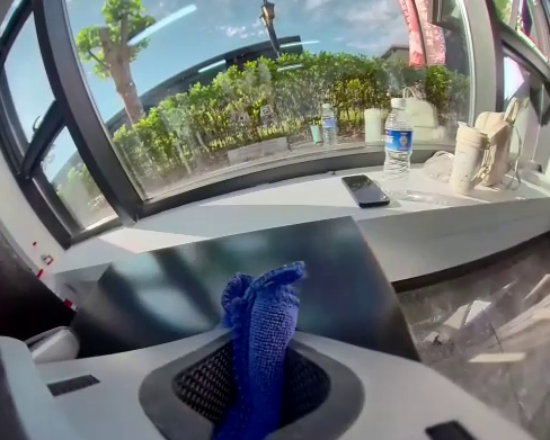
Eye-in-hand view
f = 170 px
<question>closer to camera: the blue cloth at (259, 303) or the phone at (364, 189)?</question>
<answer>The blue cloth.</answer>
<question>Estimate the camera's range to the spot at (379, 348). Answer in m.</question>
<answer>0.088 m.</answer>
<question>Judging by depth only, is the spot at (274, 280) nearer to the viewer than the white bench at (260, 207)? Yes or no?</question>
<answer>Yes.</answer>
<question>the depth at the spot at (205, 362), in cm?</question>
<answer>5.7 cm.</answer>
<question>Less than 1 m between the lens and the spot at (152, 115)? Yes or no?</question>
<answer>Yes.</answer>
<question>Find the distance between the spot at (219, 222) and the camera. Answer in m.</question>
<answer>0.469 m.</answer>
